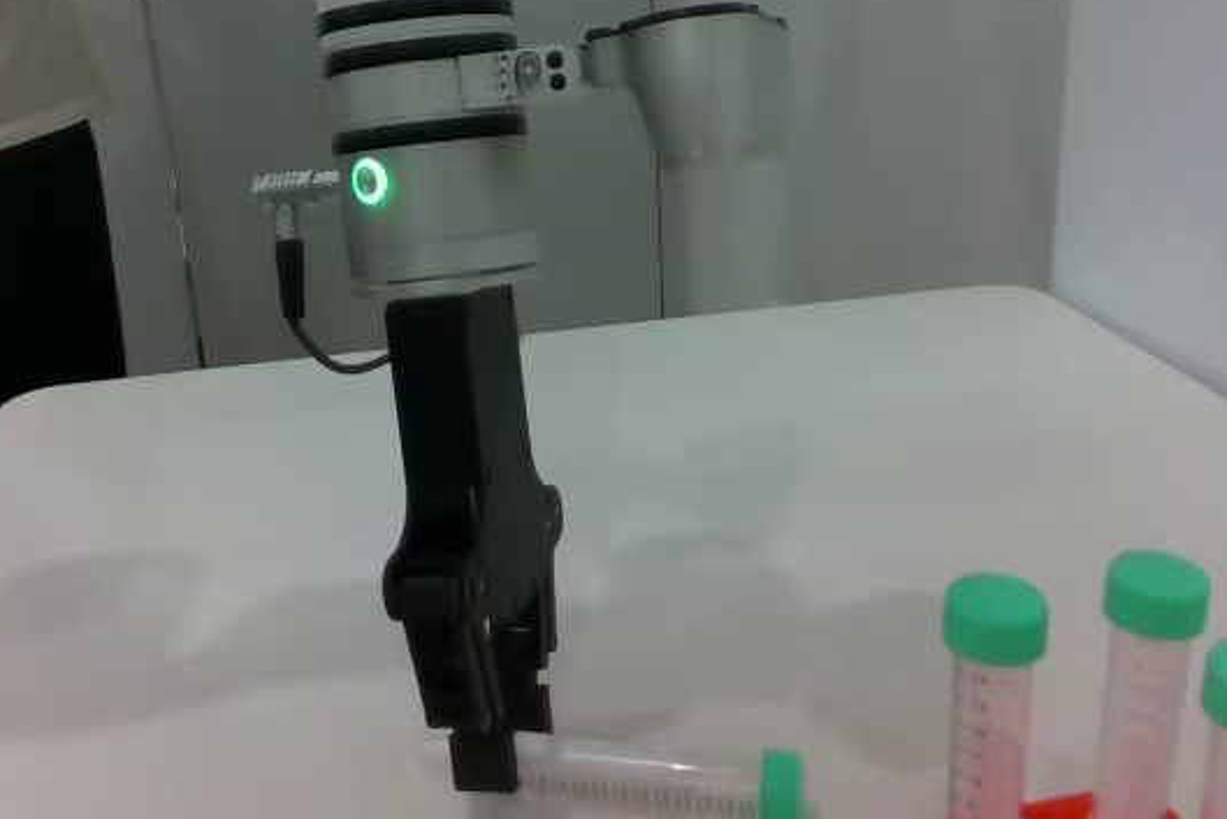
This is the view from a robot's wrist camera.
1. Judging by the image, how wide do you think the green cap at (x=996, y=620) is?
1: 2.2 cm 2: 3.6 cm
1
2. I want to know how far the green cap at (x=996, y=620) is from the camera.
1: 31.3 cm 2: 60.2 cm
1
